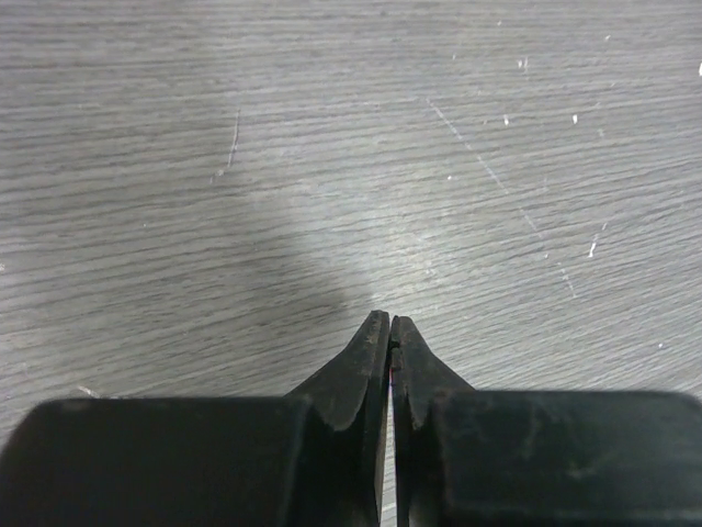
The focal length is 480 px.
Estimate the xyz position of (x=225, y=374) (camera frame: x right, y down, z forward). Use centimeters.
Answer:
(-4.1, 3.7, 16.2)

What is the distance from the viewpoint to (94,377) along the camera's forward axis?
15.0 centimetres

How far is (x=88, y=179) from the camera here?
0.142m

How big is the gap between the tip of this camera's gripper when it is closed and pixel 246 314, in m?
0.048

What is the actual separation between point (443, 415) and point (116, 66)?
0.144 metres

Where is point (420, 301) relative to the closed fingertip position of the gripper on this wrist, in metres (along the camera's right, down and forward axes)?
(0.015, -0.004, 0.031)

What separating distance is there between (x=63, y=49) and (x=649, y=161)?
22.6cm

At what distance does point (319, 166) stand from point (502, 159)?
0.073 m

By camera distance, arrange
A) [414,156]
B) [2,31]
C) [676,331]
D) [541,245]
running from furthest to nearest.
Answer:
[676,331]
[541,245]
[414,156]
[2,31]

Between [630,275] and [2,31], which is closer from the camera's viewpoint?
[2,31]

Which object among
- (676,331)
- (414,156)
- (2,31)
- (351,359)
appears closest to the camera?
(351,359)

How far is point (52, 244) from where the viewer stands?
0.142m

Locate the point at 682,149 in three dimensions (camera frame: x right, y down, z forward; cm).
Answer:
(15.8, -5.4, 21.0)

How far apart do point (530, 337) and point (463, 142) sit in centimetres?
8.8

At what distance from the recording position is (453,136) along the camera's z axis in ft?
0.570

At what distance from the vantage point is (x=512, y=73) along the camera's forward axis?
17.7 centimetres

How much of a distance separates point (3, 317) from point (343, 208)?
0.104 meters

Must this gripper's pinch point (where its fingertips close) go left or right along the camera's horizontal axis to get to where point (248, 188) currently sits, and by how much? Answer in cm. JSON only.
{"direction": "left", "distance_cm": 4.4}

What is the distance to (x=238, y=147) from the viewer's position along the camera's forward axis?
0.153 meters

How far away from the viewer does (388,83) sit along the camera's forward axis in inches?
6.44

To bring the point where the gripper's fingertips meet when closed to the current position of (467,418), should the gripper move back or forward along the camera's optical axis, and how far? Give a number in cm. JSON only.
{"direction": "back", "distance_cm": 11.6}

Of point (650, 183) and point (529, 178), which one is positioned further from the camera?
point (650, 183)

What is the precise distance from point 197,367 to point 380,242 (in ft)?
0.243

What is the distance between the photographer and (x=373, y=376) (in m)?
0.092

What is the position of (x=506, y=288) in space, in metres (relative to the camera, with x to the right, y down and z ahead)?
(0.064, 0.010, 0.191)

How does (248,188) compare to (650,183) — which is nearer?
(248,188)

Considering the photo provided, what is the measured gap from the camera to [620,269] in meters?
0.209
